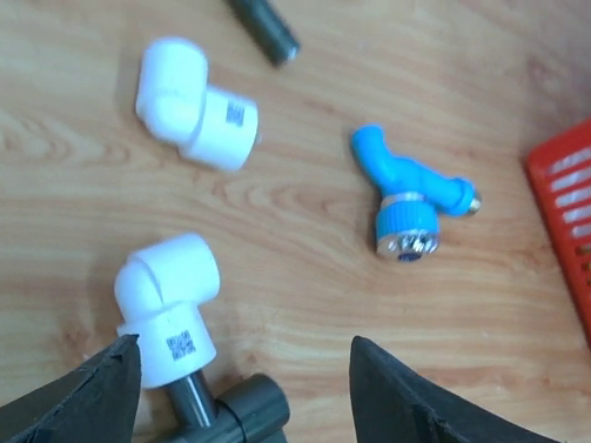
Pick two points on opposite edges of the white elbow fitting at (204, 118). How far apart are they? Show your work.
True size ≈ 7.0 cm
Edge pixels: (142, 58), (246, 159)
Apparent size = sqrt((246 - 142)^2 + (159 - 58)^2) = 145 px
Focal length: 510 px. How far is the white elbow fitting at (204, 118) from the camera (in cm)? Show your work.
Depth = focal length * true size / apparent size = 510 * 7.0 / 145 = 24.6 cm
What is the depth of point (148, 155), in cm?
26.4
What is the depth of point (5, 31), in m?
0.237
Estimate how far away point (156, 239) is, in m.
0.258
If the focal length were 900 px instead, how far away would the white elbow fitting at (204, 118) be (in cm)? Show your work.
Depth = focal length * true size / apparent size = 900 * 7.0 / 145 = 43.4 cm
